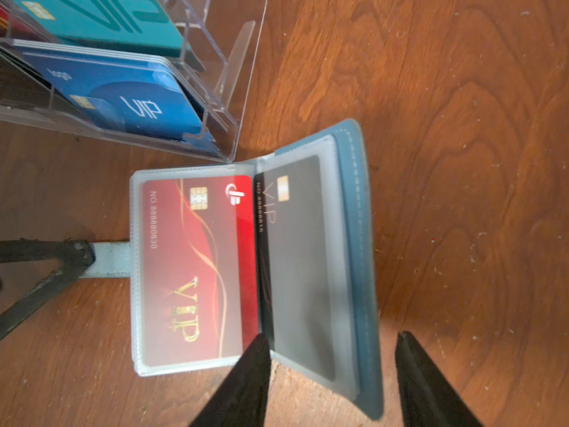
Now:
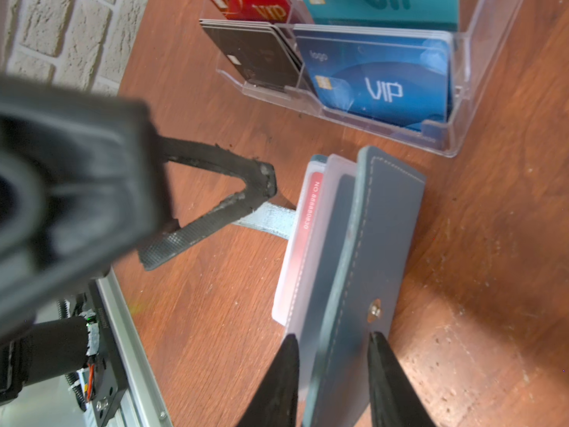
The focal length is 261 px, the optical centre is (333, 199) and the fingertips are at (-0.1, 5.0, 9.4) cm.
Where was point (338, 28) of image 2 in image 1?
[65, 48]
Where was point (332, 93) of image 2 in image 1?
[98, 112]
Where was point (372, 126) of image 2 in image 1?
[154, 143]
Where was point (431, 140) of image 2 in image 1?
[206, 150]
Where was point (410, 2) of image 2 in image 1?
[139, 26]
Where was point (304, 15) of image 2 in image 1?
[36, 29]
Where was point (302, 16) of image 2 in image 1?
[35, 29]
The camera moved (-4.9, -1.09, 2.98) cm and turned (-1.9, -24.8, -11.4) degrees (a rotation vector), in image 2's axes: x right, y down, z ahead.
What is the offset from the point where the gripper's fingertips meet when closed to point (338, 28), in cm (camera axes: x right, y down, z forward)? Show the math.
Match in image 1: (65, 48)
Lens distortion: small
Corrected for the turn = (65, 48) rotated by (1.9, 24.8, 11.4) degrees = (255, 45)
Shift in x = 255 - 338 = -83 px
Pixels from centre = 255 - 333 = -78 px
Depth = (focal length * move right - pixels from centre * move ahead) / shift = (261 * (-4.9) - (-78) * 2.98) / (-83) = (-1278.9 - (-232.44)) / (-83) = -1046.46 / (-83) = 12.6 cm
Right of the camera ~ 0.3 cm
Down from the camera ~ -7.7 cm
Offset = (right, down, depth) - fingertips = (0.3, -7.7, 12.6) - (-0.1, 5.0, 9.4) = (0.4, -12.7, 3.2) cm
Between the fingers? no
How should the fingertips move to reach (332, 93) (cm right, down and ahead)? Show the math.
Match in image 1: (98, 112)
Lens distortion: small
Corrected for the turn = (98, 112) rotated by (1.9, 24.8, 11.4) degrees = (267, 96)
Shift in x = 267 - 332 = -65 px
Pixels from centre = 267 - 333 = -66 px
Depth = (focal length * move right - pixels from centre * move ahead) / shift = (261 * (-4.9) - (-66) * 2.98) / (-65) = (-1278.9 - (-196.68)) / (-65) = -1082.22 / (-65) = 16.6 cm
Right of the camera ~ -0.1 cm
Down from the camera ~ -6.3 cm
Offset = (right, down, depth) - fingertips = (-0.1, -6.3, 16.6) - (-0.1, 5.0, 9.4) = (0.0, -11.3, 7.2) cm
Between the fingers? no
